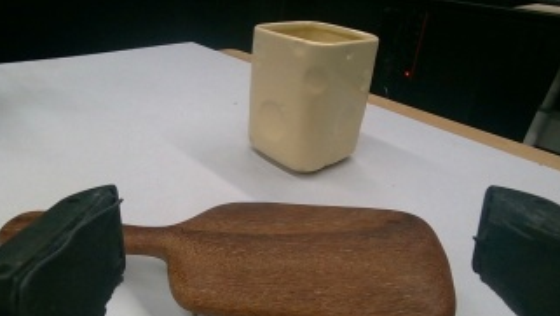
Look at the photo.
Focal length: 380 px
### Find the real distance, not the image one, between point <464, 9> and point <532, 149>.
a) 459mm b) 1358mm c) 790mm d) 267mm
c

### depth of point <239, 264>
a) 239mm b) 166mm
b

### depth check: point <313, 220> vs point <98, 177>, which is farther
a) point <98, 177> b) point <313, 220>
a

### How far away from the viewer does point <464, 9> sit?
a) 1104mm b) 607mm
a

